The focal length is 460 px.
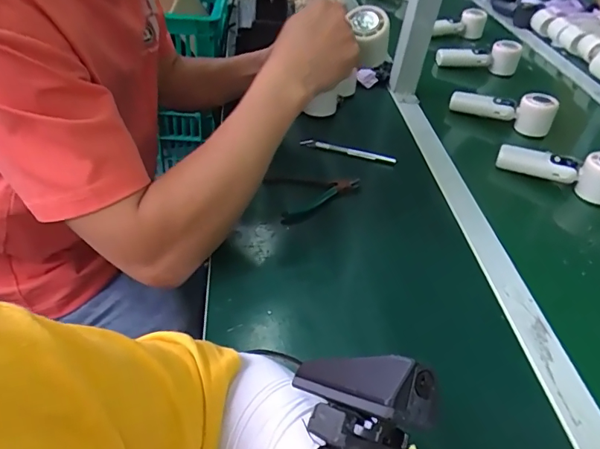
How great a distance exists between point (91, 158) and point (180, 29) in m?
0.571

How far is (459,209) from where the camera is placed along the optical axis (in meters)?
0.589

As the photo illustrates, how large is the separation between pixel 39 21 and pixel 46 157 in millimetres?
116

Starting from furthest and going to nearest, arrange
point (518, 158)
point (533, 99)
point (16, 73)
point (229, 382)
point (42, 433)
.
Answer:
point (533, 99) > point (518, 158) > point (16, 73) > point (229, 382) > point (42, 433)

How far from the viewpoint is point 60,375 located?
0.619 ft

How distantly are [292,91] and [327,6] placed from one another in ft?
0.278

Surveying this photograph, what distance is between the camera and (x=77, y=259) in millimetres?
616

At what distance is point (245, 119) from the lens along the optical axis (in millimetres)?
437

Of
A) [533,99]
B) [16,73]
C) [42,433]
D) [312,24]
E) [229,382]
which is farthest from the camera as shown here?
[533,99]

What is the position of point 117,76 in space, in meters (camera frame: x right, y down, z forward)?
(-0.223, -0.182, 0.562)

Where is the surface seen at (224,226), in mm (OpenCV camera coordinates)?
(-75, 2, 455)

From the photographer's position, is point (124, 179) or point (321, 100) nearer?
point (124, 179)

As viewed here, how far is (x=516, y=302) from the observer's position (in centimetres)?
47.2

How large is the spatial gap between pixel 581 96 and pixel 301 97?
2.764 ft

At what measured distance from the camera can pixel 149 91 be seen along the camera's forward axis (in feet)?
2.090

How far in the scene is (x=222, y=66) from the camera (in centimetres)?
68.7

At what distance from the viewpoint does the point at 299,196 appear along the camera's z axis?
1.856 feet

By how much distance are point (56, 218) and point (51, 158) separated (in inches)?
2.16

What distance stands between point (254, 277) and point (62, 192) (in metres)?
0.198

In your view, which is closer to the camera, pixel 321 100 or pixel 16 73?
pixel 16 73

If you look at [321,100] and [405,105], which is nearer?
[321,100]

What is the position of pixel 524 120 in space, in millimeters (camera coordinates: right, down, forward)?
(366, -170, 747)

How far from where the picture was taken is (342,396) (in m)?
0.201
